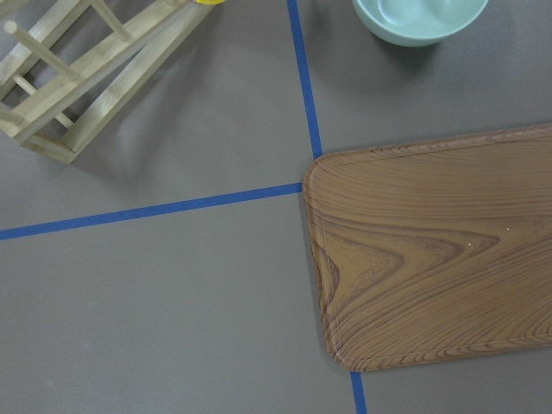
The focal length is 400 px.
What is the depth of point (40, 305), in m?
0.406
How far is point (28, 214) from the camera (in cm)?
41.3
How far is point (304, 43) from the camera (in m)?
0.421
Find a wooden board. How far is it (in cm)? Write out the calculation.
Location: (432, 232)
Opposite edges: (425, 142), (455, 358)
Span in pixels = √((455 − 425)² + (358 − 142)²) = 218 px
Real span ≈ 21.3 cm
Distance = focal length × real span / span in pixels = 400 × 21.3 / 218 = 39.1 cm
